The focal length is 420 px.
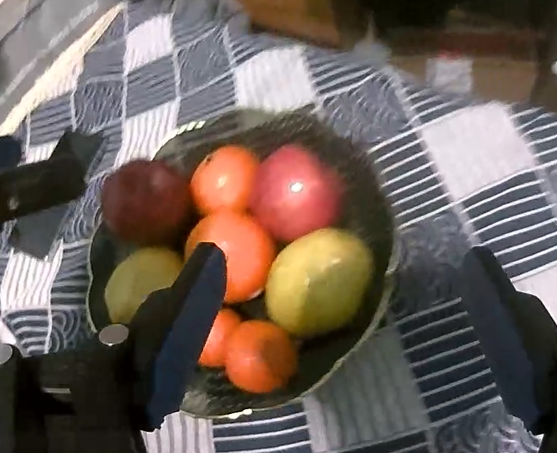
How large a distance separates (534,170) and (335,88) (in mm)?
195

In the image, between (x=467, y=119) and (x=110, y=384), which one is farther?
(x=467, y=119)

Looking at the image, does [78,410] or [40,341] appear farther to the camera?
[40,341]

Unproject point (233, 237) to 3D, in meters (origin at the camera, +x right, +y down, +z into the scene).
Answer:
(-0.031, 0.008, 0.290)

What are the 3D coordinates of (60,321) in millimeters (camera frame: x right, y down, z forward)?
(-200, 94, 345)

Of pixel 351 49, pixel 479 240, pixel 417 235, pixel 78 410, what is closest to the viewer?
pixel 78 410

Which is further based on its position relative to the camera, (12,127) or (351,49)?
(351,49)

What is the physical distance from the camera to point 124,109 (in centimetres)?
46.1

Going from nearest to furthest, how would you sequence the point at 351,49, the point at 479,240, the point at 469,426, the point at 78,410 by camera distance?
the point at 78,410 < the point at 469,426 < the point at 479,240 < the point at 351,49

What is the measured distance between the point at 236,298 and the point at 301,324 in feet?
0.19

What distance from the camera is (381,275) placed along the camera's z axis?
258 mm

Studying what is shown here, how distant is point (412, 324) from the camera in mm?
264

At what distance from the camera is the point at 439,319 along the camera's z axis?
0.26 metres

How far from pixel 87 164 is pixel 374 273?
33.2cm

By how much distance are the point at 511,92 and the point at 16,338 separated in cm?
77.8

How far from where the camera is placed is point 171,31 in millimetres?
470

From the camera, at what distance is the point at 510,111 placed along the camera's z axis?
0.30 m

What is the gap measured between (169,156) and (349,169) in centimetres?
16.4

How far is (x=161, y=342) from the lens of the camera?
87 mm

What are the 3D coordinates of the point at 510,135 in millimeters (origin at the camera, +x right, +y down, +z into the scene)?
(183, -67, 292)

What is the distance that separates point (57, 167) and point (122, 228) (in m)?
0.17

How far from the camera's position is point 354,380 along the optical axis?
26.1cm

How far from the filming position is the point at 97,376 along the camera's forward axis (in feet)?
0.25
